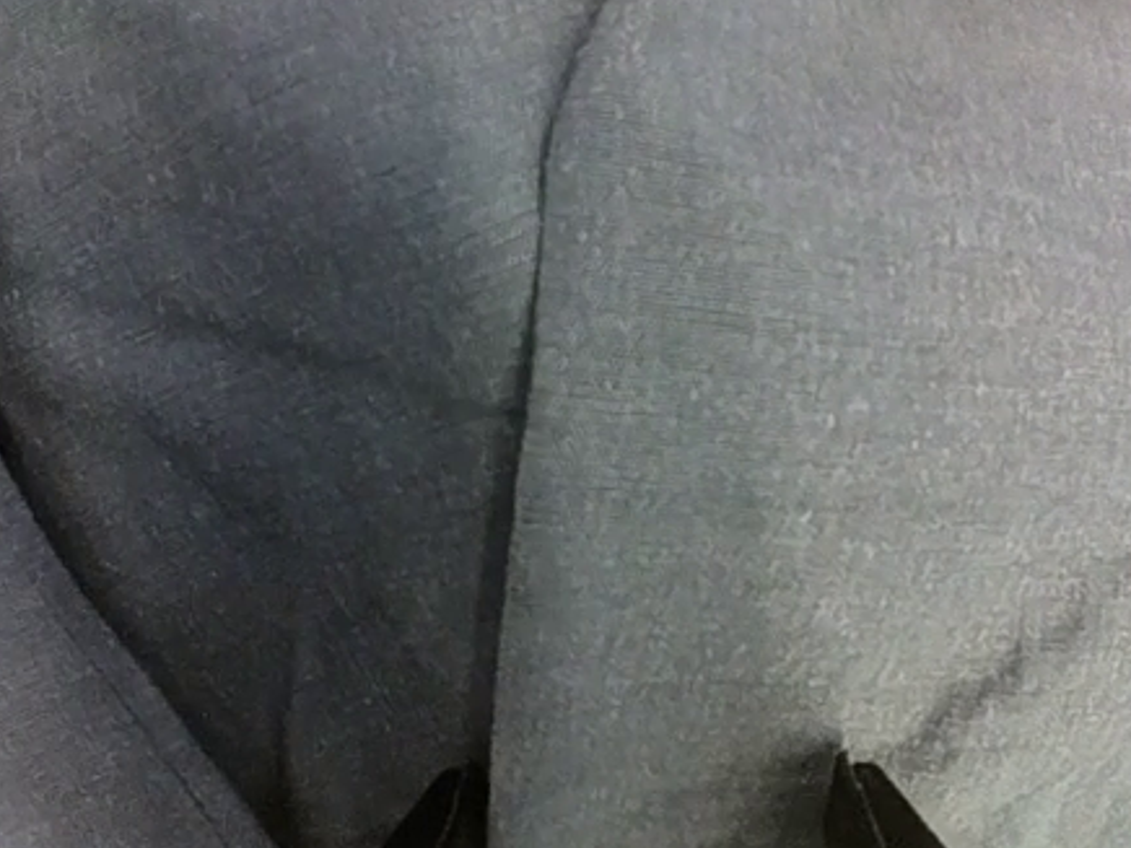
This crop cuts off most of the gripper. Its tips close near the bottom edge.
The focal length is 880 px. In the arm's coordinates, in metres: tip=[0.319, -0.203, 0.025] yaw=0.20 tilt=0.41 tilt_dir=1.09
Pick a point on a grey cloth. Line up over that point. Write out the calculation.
Grey cloth: at (961, 403)
Where the gripper would land: (660, 809)
Error right in the picture ≈ 0.037 m
Error up in the picture ≈ 0.046 m
Picture right, in the arm's axes = (cos(yaw), sin(yaw)) = (cos(0.20), sin(0.20)) = (0.980, 0.199)
Picture up, in the arm's axes = (-sin(yaw), cos(yaw)) = (-0.199, 0.980)
Move = error right * picture right + error up * picture up = 0.037 * (0.980, 0.199) + 0.046 * (-0.199, 0.980) = (0.027, 0.052) m
Target = tip + move = (0.319, -0.203) + (0.027, 0.052) = (0.346, -0.151) m
Distance to move = sqrt(0.027^2 + 0.052^2) = 0.059 m
Lined up to begin with (within 0.02 m)? 0.059 >= 0.02, so no
